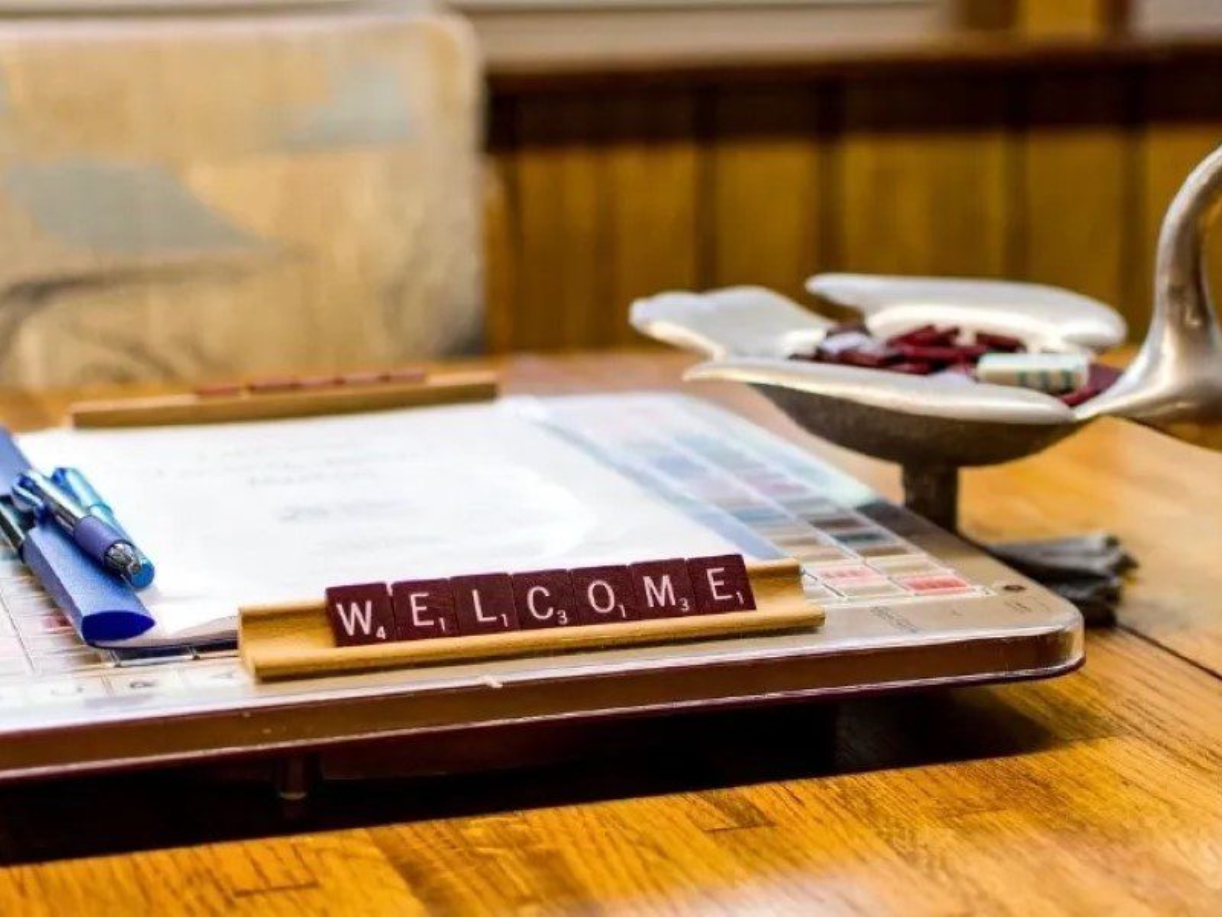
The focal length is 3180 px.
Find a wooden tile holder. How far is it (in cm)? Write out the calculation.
Position in the image: (321, 656)
Opposite edges: (243, 651), (821, 610)
Size in pixels = √((821 − 243)² + (651 − 610)²) = 579 px
Actual size ≈ 18.0 cm
Depth = focal length × actual size / size in pixels = 3180 × 18.0 / 579 = 98.9 cm
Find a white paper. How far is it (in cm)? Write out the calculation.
Position in the image: (361, 503)
Opposite edges: (37, 466), (733, 546)
Size in pixels = √((733 − 37)² + (546 − 466)²) = 701 px
Actual size ≈ 25.8 cm
Depth = focal length × actual size / size in pixels = 3180 × 25.8 / 701 = 117.0 cm
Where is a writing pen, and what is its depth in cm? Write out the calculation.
Position in the image: (84, 528)
Opposite edges: (19, 477), (151, 581)
Size in pixels = √((151 − 19)² + (581 − 477)²) = 168 px
Actual size ≈ 5.7 cm
Depth = focal length × actual size / size in pixels = 3180 × 5.7 / 168 = 107.9 cm
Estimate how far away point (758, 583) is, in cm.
103.6
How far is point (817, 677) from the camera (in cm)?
101.3
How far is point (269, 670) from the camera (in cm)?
97.7
